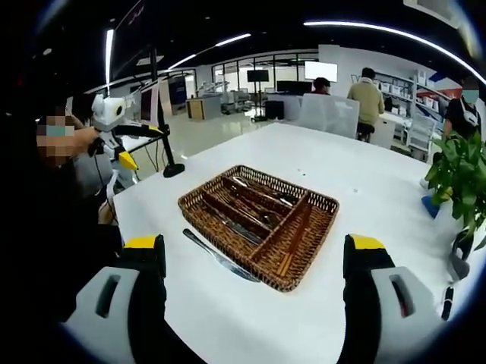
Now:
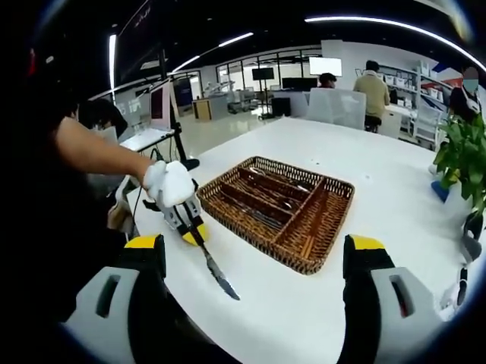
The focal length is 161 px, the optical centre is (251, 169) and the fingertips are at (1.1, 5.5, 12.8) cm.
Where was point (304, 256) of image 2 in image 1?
[281, 274]
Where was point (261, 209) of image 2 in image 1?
[241, 222]
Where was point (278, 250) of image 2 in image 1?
[253, 267]
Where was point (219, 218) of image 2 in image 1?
[199, 229]
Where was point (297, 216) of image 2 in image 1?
[276, 232]
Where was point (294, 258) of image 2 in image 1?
[269, 276]
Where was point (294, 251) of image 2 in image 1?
[270, 268]
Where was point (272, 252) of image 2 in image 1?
[248, 268]
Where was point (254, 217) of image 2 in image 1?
[234, 230]
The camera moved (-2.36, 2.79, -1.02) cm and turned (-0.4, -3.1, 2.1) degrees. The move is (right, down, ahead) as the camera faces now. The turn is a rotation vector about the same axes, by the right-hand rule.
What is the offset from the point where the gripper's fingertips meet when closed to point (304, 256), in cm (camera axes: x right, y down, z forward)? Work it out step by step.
Match in image 1: (281, 274)
Lens distortion: too large to triangulate
Estimated depth ≈ 26.2 cm
Right of the camera ≈ 10.2 cm
Down from the camera ≈ 16.7 cm
Offset = (right, down, depth) - fingertips = (10.2, 16.7, 26.2) - (1.1, 5.5, 12.8) = (9.1, 11.2, 13.4) cm
Between the fingers? no
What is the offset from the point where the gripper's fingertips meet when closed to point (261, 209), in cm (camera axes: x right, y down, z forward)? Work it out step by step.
Match in image 1: (241, 222)
Lens distortion: too large to triangulate
Estimated depth ≈ 38.2 cm
Right of the camera ≈ 2.5 cm
Down from the camera ≈ 9.8 cm
Offset = (right, down, depth) - fingertips = (2.5, 9.8, 38.2) - (1.1, 5.5, 12.8) = (1.4, 4.3, 25.4) cm
Between the fingers? no
